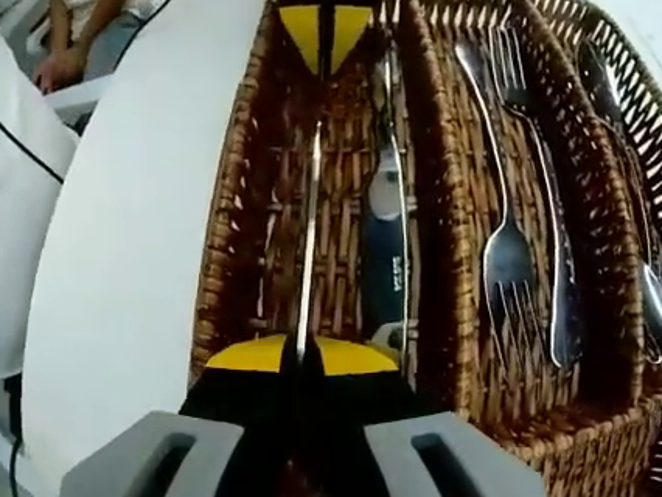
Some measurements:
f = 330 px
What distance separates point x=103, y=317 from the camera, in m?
Approx. 0.154 m.

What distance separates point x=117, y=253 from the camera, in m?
Approx. 0.165 m.

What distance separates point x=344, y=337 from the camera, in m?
Approx. 0.138 m.

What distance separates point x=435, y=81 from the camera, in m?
Approx. 0.123 m.

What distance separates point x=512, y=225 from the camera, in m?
Approx. 0.142 m.

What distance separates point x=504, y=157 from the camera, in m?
Approx. 0.153 m.

